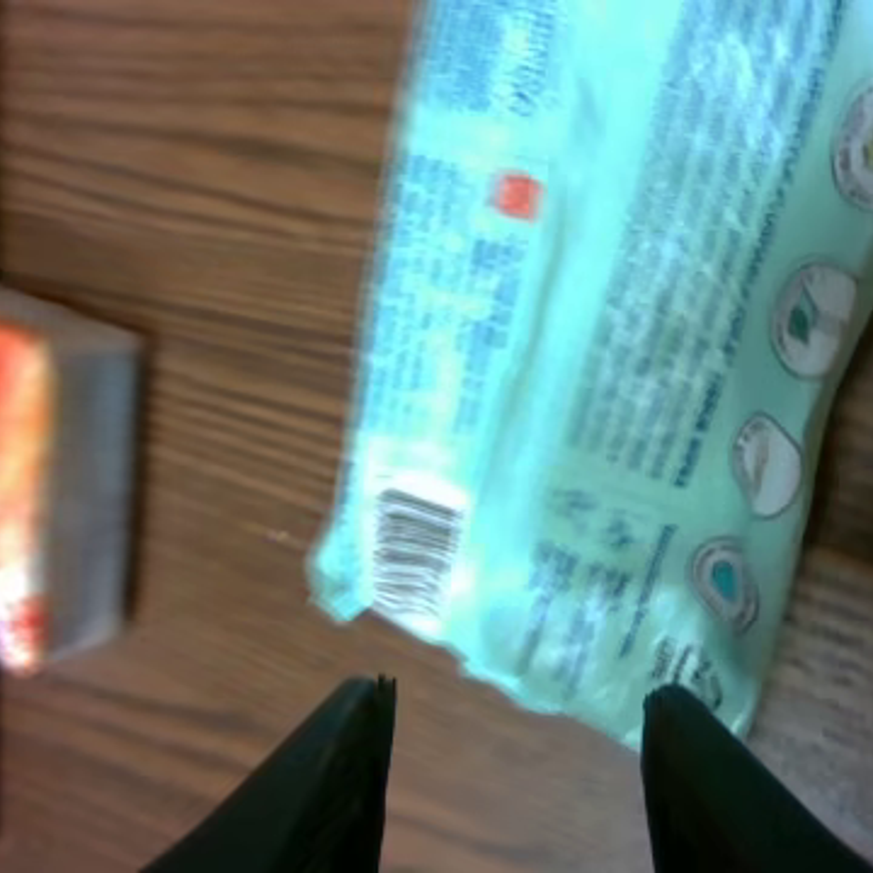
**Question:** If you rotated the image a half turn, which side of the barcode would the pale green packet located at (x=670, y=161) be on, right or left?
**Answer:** left

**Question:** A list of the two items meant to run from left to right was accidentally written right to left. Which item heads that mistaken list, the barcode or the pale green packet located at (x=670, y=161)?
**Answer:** the pale green packet

